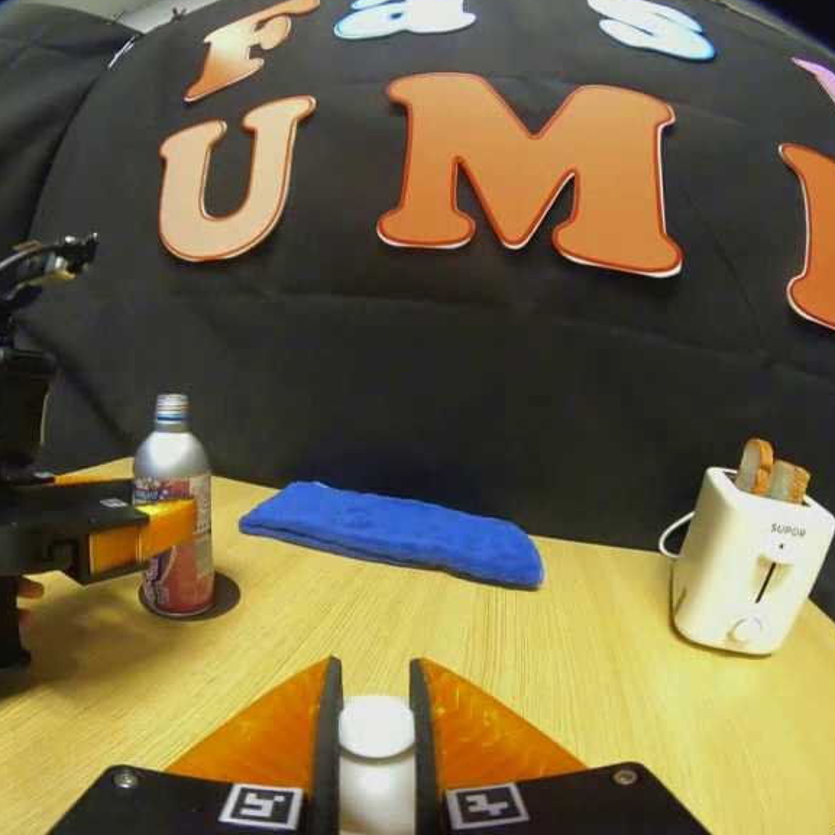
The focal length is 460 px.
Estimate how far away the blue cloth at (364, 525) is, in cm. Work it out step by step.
Actual size ≈ 34.5 cm
Edges: (258, 506), (539, 557)
Size in the image = √((539 - 258)² + (557 - 506)²) = 286 px
Distance from the camera = focal length × actual size / size in the image = 460 × 34.5 / 286 = 55.5 cm
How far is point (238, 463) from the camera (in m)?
0.71
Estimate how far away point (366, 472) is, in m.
0.64
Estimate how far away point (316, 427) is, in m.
0.65
